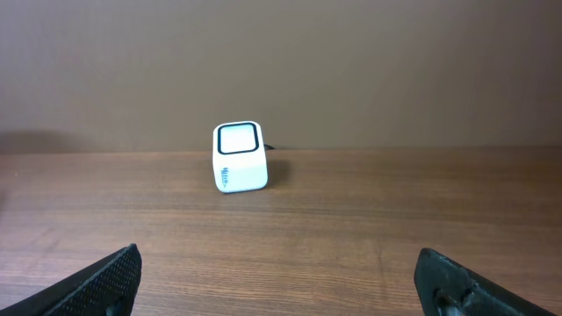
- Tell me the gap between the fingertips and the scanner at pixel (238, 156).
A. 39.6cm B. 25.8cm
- A. 39.6cm
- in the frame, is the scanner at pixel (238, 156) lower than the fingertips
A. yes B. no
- B. no
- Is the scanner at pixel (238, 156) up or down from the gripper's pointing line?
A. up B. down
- B. down
